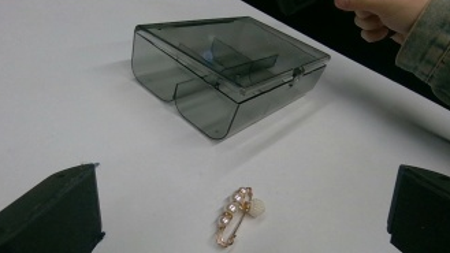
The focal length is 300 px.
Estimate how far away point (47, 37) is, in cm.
30.0
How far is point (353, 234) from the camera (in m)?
0.223
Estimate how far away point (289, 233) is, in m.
0.206
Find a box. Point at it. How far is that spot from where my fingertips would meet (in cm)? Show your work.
Where the fingertips would meet: at (242, 174), depth ≈ 11.4 cm
Box: at (229, 80), depth ≈ 23.0 cm
Ahead = object depth − fingertip depth = 23.0 − 11.4 = 11.6 cm
Right of the fingertips ≈ -0.1 cm
Down from the fingertips ≈ -6.5 cm
Straight-line distance = √(ahead² + right² + down²) = √(11.6² + (-0.1)² + (-6.5)²) = 13.3 cm
